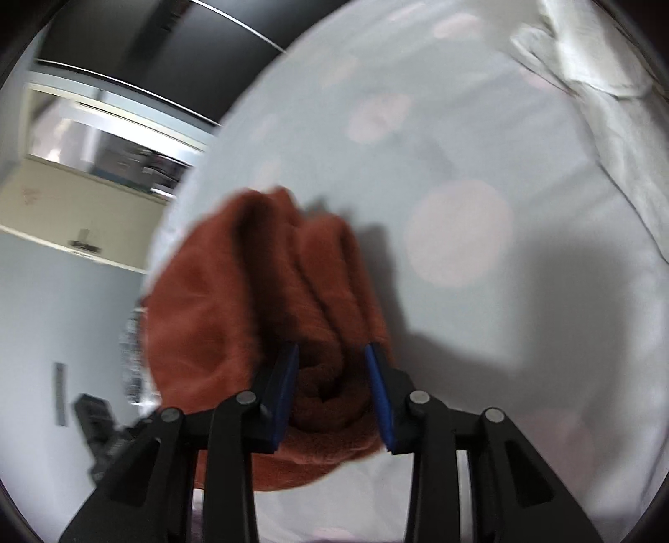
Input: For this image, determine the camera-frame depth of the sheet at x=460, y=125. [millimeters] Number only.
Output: 143
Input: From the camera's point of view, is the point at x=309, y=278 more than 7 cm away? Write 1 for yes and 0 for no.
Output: 1
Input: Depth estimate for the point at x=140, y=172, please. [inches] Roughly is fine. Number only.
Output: 124
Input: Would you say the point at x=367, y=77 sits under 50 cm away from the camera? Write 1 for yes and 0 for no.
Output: 1
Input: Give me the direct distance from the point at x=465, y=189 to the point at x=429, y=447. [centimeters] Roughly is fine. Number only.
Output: 14
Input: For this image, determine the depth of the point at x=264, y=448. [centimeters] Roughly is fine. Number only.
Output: 6
